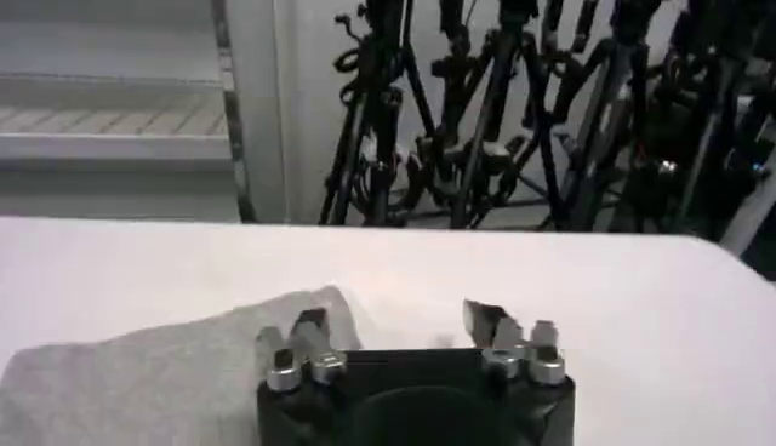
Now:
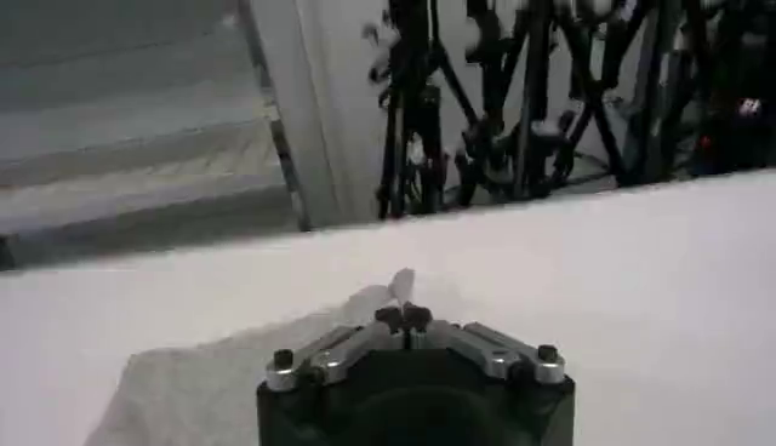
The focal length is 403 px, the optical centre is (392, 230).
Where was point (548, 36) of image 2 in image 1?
[511, 64]
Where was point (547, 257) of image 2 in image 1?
[467, 284]
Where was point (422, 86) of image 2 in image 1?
[386, 87]
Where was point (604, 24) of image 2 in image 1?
[562, 64]
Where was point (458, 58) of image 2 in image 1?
[424, 68]
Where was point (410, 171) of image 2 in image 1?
[361, 166]
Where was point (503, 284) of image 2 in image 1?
[423, 304]
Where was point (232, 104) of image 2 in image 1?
[186, 62]
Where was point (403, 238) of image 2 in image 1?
[338, 243]
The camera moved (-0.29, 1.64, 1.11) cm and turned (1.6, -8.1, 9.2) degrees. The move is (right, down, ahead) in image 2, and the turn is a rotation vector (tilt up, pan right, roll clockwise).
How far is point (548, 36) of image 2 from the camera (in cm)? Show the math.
In image 1: (511, 64)
Lens distortion: small
With the camera's turn undone = (511, 64) rotated by (-1.6, 8.1, -9.2) degrees = (545, 47)
Parallax in y = 47 - 36 = 11 px
Pixels from centre = 47 - 230 = -183 px
Depth = (focal length * move down - pixels from centre * move ahead) / parallax = (403 * 1.64 - (-183) * 1.11) / 11 = (660.92 - (-203.13)) / 11 = 864.05 / 11 = 78.5 cm
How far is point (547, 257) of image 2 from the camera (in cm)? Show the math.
In image 1: (467, 284)
Lens distortion: small
With the camera's turn undone = (467, 284) rotated by (-1.6, 8.1, -9.2) degrees = (537, 280)
Parallax in y = 280 - 257 = 23 px
Pixels from centre = 280 - 230 = 50 px
Depth = (focal length * move down - pixels from centre * move ahead) / parallax = (403 * 1.64 - 50 * 1.11) / 23 = (660.92 - 55.5) / 23 = 605.42 / 23 = 26.3 cm
